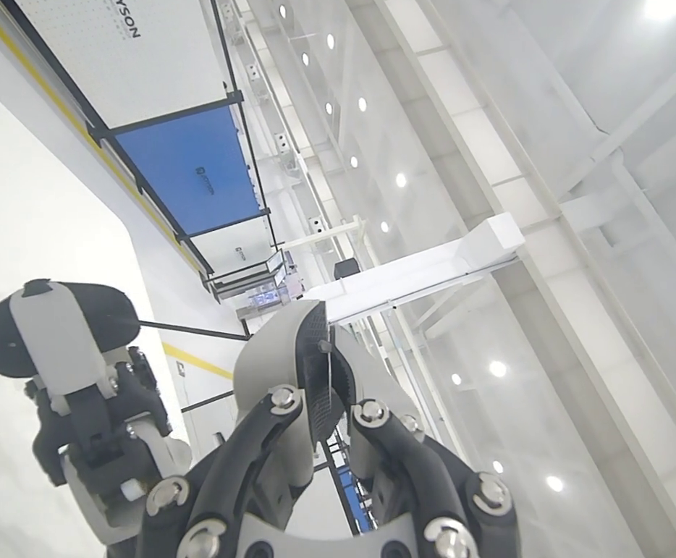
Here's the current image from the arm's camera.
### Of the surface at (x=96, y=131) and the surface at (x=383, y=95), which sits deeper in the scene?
the surface at (x=383, y=95)

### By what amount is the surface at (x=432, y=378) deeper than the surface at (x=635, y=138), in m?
approx. 2.54 m

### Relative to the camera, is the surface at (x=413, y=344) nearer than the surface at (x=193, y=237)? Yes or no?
no

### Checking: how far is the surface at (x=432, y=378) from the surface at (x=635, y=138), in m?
approx. 3.41 m

